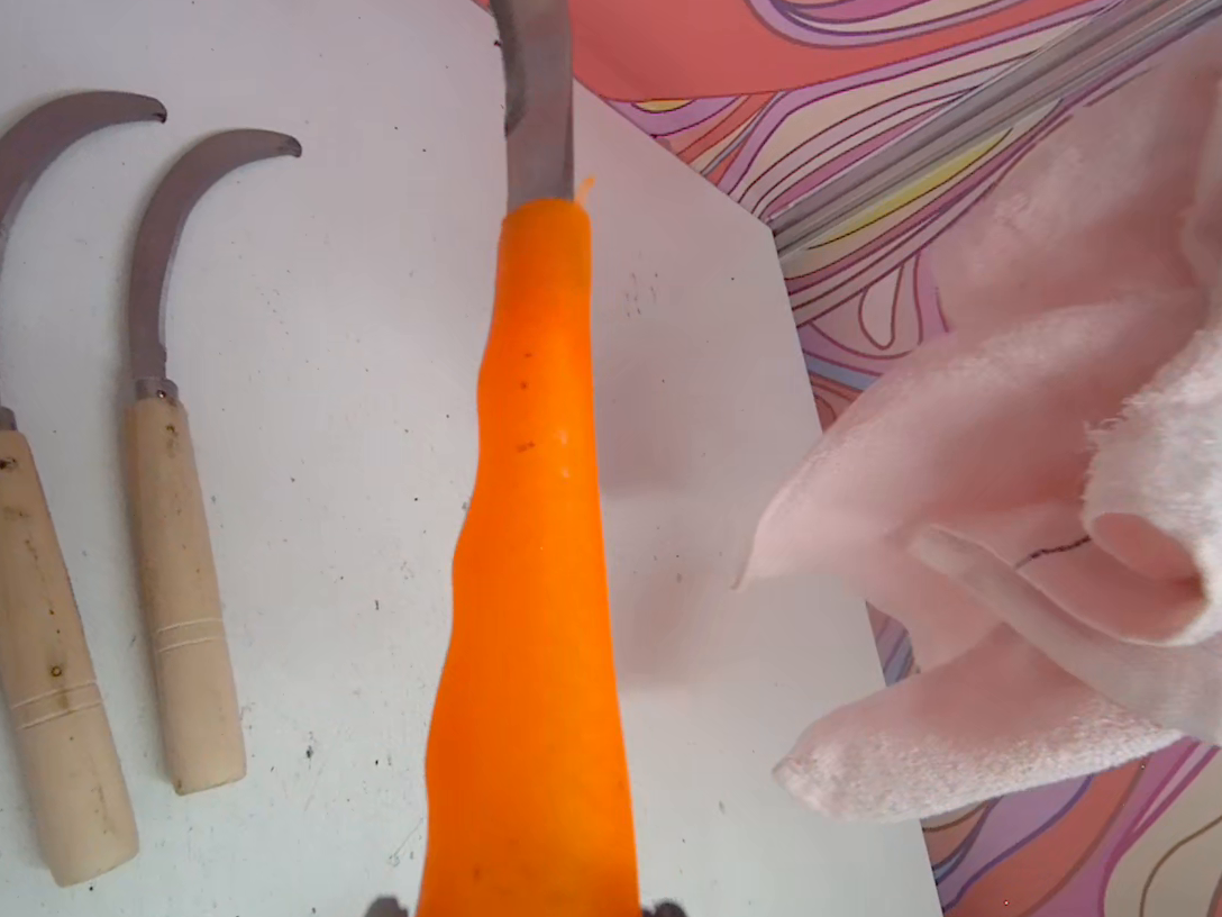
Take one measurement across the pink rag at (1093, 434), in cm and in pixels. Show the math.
True size: about 20.5 cm
Edge pixels: (1047, 138), (1143, 753)
Apparent size = sqrt((1143 - 1047)^2 + (753 - 138)^2) = 622 px
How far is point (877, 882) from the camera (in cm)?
59.1
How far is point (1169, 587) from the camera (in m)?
0.23
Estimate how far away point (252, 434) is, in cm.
31.1
